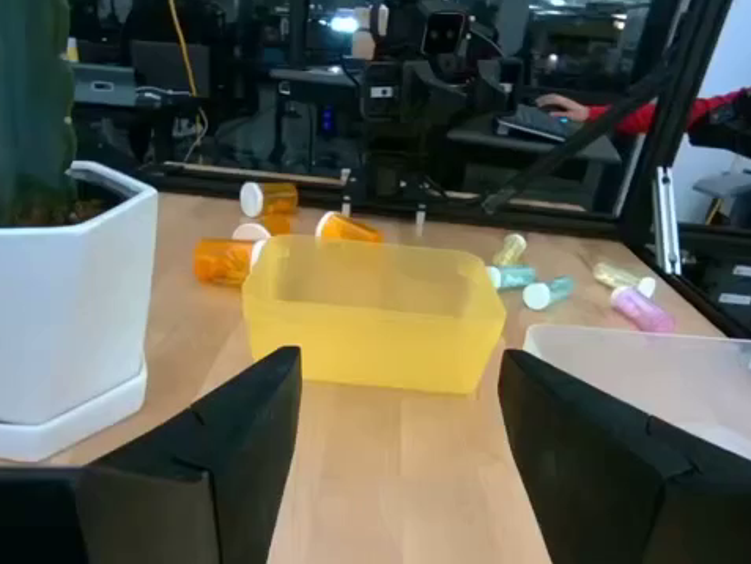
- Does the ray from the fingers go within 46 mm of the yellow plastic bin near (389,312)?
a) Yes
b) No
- b
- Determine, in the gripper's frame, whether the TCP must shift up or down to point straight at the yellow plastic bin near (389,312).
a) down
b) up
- a
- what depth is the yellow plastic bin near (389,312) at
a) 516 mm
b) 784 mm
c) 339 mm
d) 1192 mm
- c
